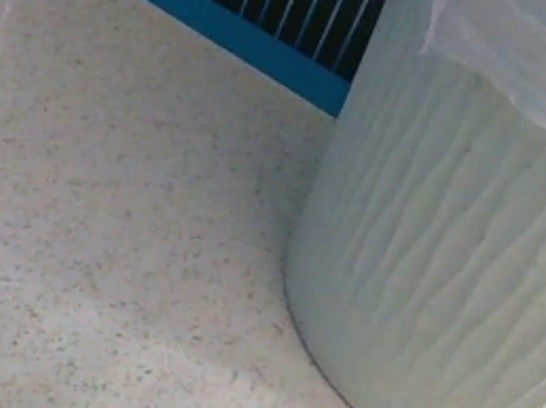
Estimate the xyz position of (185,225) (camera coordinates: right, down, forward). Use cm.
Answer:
(-5.1, 1.2, 47.5)

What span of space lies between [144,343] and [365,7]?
1.131 feet

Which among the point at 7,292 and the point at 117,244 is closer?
the point at 7,292

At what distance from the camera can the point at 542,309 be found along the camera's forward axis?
12.96 inches

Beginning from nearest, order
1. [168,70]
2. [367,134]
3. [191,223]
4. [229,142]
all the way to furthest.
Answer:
1. [367,134]
2. [191,223]
3. [229,142]
4. [168,70]

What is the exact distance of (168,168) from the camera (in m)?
0.51

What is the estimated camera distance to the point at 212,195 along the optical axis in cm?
50.3

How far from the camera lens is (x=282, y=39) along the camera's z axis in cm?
68.3

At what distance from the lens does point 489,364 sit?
0.35 meters

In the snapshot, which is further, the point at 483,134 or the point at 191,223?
the point at 191,223

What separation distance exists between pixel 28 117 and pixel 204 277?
0.15 metres

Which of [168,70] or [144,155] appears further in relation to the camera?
[168,70]

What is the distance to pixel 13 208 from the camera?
43.7cm

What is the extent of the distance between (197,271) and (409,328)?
5.08 inches

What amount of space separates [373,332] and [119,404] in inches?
4.76

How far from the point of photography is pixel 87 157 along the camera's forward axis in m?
0.49

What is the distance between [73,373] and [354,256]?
0.14 meters

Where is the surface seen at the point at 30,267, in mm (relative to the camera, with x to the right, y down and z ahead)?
(-125, 33, 412)

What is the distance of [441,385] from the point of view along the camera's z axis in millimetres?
373

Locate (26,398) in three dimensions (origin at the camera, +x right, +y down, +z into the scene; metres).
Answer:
(-0.110, 0.088, 0.358)

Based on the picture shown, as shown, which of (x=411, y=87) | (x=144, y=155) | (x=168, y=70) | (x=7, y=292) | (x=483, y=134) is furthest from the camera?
(x=168, y=70)

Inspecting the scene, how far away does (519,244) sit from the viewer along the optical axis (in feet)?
1.05

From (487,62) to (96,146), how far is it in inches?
10.88
